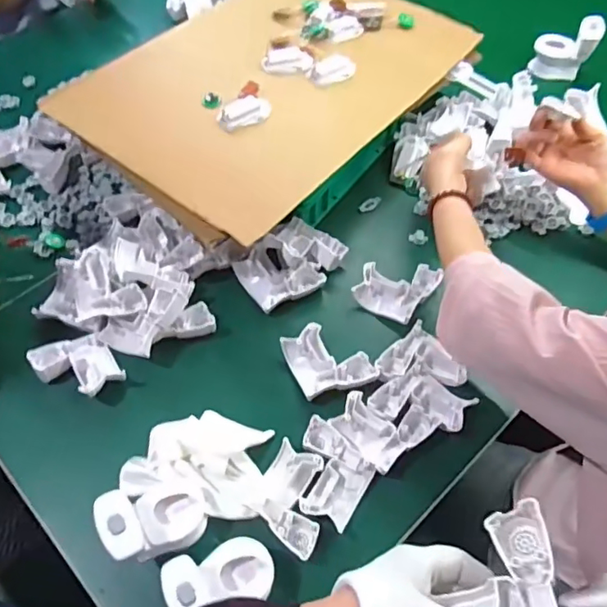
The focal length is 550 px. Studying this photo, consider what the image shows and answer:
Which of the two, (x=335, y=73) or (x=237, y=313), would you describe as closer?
(x=237, y=313)

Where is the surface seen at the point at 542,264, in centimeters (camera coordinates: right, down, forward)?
(36.3, -5.9, 85.1)

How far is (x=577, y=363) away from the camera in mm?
515

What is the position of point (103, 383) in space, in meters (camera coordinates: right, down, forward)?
(-0.254, 0.102, 0.685)

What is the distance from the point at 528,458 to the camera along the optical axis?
87.3 cm

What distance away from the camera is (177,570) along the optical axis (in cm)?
50.5

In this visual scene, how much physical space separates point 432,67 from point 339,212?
1.083 feet

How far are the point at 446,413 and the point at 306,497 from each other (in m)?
0.199

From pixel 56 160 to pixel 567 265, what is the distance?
810 mm

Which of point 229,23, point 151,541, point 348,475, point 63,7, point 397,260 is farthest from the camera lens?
point 63,7

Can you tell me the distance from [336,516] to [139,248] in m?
0.447

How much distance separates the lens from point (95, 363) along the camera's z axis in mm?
708

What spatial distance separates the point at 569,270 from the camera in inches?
33.22

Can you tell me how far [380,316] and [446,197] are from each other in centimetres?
17.9

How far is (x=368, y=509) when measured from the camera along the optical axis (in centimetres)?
62.1

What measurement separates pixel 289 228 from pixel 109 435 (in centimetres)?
37.9

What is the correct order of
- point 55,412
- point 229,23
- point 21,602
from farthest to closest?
1. point 21,602
2. point 229,23
3. point 55,412

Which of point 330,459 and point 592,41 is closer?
point 330,459

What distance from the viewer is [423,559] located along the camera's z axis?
38.2cm

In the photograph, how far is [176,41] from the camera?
3.065 ft

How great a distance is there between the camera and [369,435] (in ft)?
2.173

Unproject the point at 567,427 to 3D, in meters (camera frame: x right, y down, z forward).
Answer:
(0.287, 0.136, 0.602)

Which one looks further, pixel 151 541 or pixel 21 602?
pixel 21 602
